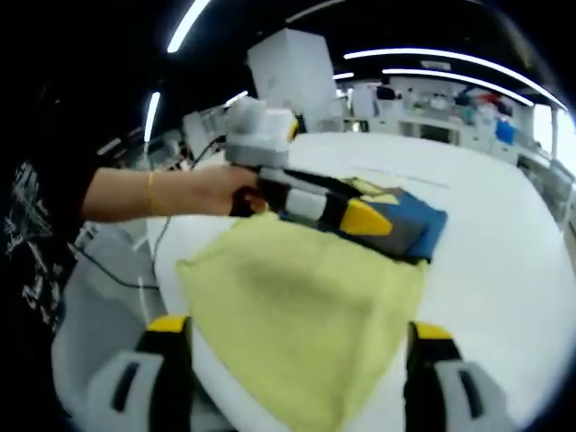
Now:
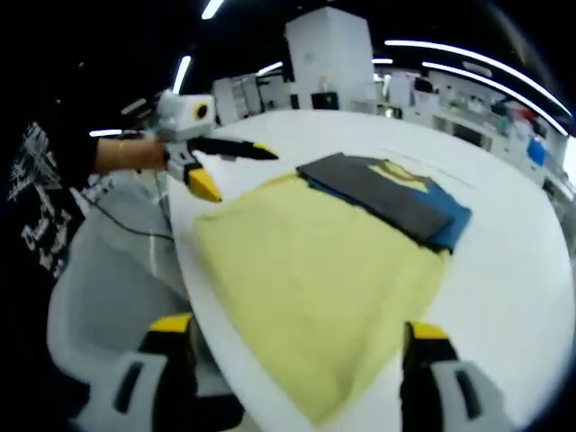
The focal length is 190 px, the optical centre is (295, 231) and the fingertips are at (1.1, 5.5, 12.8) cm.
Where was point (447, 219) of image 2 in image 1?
[422, 227]
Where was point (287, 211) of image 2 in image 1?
[261, 248]
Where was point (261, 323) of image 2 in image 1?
[248, 359]
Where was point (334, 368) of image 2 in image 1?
[325, 393]
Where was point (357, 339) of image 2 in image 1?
[345, 362]
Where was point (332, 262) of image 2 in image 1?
[309, 293]
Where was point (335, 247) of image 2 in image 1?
[310, 278]
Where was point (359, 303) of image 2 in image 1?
[341, 329]
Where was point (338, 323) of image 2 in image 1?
[323, 351]
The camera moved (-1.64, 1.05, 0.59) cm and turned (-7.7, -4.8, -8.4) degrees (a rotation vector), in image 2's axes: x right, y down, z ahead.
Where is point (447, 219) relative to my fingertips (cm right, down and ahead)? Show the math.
In image 1: (422, 227)
Lens distortion: too large to triangulate
Estimated depth ≈ 22.1 cm
Right of the camera ≈ 23.3 cm
Down from the camera ≈ -1.9 cm
Offset = (right, down, depth) − fingertips = (23.3, -1.9, 22.1) − (1.1, 5.5, 12.8) = (22.2, -7.4, 9.3) cm
Between the fingers? no
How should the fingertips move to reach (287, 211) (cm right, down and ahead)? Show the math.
In image 1: (261, 248)
Lens distortion: small
With the camera's turn undone = (261, 248) rotated by (7.7, 4.8, 8.4) degrees = (277, 219)
Disparity in x = 277 − 287 = -10 px
Pixels from centre = 277 − 295 = -18 px
Depth = (focal length × move right − pixels from centre × move ahead) / disparity = (190 × (-1.64) − (-18) × 0.59) / (-10) = (-311.6 − (-10.62)) / (-10) = -300.98 / (-10) = 30.1 cm
Right of the camera = (x − centre x) × depth / focal length = (287 − 295) × 30.1 / 190 = -1.3 cm
Down from the camera = (y − centre y) × depth / focal length = (211 − 231) × 30.1 / 190 = -3.2 cm
Offset = (right, down, depth) − fingertips = (-1.3, -3.2, 30.1) − (1.1, 5.5, 12.8) = (-2.4, -8.7, 17.3) cm
Between the fingers? no
